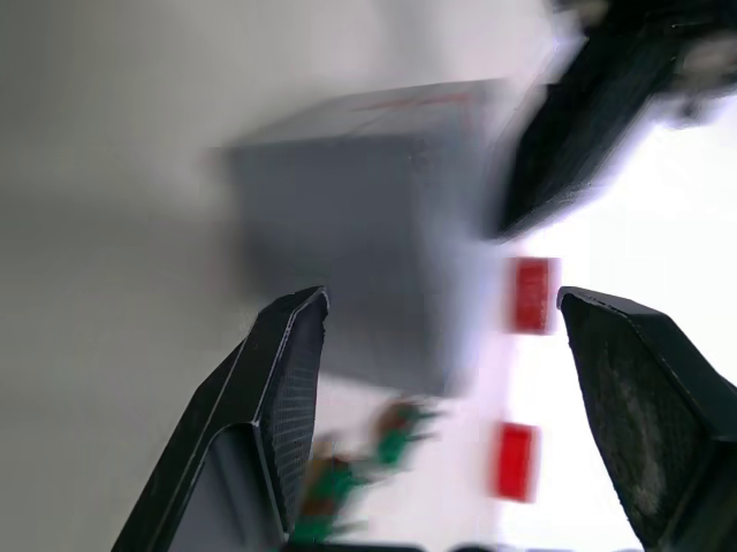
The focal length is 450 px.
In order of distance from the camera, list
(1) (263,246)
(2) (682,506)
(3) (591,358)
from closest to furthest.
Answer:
1. (2) (682,506)
2. (3) (591,358)
3. (1) (263,246)

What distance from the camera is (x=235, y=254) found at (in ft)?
0.386

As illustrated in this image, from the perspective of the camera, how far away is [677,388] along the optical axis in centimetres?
6.1

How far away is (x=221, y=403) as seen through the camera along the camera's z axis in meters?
0.063

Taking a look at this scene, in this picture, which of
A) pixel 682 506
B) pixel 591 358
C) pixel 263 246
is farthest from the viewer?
pixel 263 246

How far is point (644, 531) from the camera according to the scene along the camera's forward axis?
0.218ft

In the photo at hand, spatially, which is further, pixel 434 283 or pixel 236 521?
pixel 434 283

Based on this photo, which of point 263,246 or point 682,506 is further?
point 263,246

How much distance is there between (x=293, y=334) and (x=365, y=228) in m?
0.034

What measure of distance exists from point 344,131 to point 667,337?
0.074 meters

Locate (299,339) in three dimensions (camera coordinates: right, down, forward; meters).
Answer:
(-0.012, 0.012, 0.078)

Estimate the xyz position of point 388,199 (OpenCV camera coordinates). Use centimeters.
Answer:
(0.4, -1.5, 9.3)

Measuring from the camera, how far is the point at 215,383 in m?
0.066

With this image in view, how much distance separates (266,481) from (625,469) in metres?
0.056

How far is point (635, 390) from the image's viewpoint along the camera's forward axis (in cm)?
7.0

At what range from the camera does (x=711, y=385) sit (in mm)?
61

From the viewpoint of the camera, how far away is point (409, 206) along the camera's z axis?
0.091 meters

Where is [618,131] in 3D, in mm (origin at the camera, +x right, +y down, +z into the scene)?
(63, -36, 113)

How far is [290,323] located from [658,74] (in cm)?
10.8

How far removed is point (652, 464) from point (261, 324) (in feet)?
0.211

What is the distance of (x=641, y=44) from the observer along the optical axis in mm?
108

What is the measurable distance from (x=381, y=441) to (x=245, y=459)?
155 mm

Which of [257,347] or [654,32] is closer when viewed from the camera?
[257,347]
